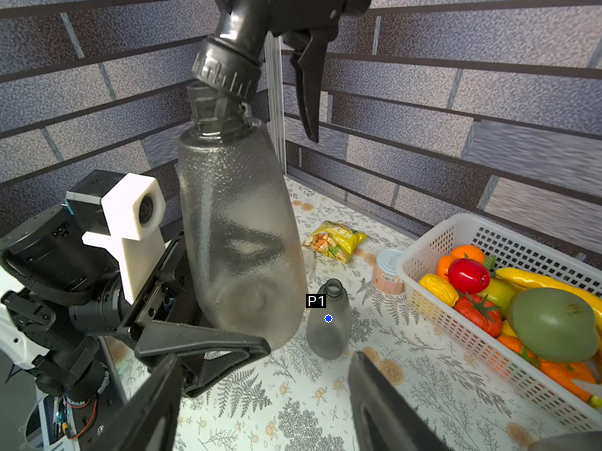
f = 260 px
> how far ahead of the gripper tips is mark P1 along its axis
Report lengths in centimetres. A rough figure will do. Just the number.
26
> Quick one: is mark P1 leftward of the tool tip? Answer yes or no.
No.
